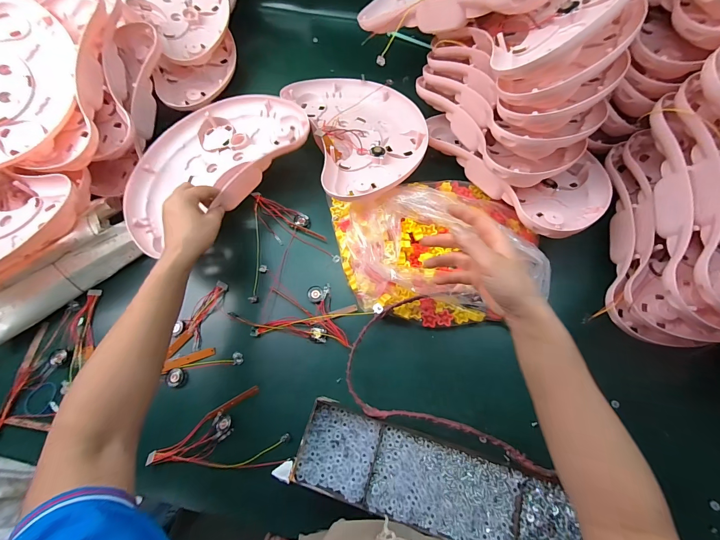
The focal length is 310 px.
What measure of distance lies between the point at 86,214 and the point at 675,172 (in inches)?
35.73

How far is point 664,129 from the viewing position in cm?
43.3

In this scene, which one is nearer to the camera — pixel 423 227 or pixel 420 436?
pixel 420 436

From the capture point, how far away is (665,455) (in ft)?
1.50

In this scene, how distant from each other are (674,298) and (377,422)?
1.308ft

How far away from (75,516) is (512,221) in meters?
0.62

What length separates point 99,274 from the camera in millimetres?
535

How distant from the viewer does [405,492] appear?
0.39m

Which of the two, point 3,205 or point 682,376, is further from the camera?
point 3,205

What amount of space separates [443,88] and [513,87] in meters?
0.19

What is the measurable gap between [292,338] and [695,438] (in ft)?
1.99

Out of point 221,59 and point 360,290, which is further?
point 221,59

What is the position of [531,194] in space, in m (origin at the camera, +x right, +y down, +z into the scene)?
(0.283, -0.126, 0.513)

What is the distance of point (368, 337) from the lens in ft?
1.60

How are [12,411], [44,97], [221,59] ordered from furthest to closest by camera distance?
1. [221,59]
2. [44,97]
3. [12,411]

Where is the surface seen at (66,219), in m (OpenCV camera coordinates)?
(-0.449, -0.077, 0.473)

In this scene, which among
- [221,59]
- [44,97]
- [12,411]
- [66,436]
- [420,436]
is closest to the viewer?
[66,436]

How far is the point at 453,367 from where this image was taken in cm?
48.5

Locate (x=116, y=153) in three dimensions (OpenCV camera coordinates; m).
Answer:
(-0.435, -0.209, 0.554)

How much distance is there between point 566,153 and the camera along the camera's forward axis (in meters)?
0.52

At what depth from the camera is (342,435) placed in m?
0.44

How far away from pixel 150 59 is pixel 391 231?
574 mm

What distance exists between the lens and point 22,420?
0.47 metres
